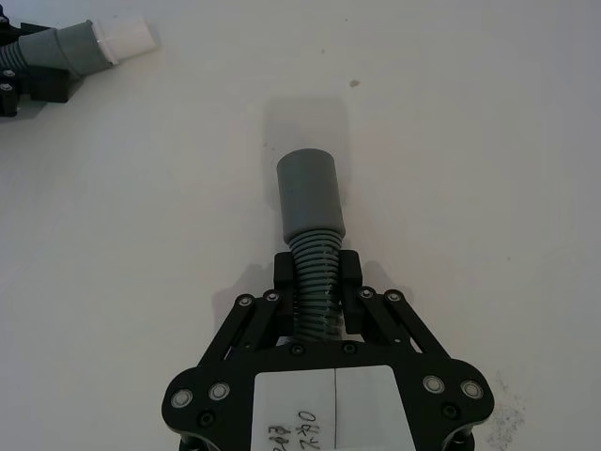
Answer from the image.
From the camera's viewpoint, the closer of the spot at pixel (345, 33) and the spot at pixel (208, 264) is the spot at pixel (208, 264).
From the lens, the spot at pixel (69, 162) is about 18.5 centimetres away.
Along the camera's viewing axis, the spot at pixel (187, 276) is 16.5 centimetres out.
Looking through the camera, the spot at pixel (574, 303) is about 15.3 centimetres away.
Measured from the camera, the spot at pixel (197, 266) is 16.6 centimetres away.
The spot at pixel (533, 144) has a depth from the camera of 17.2 centimetres.
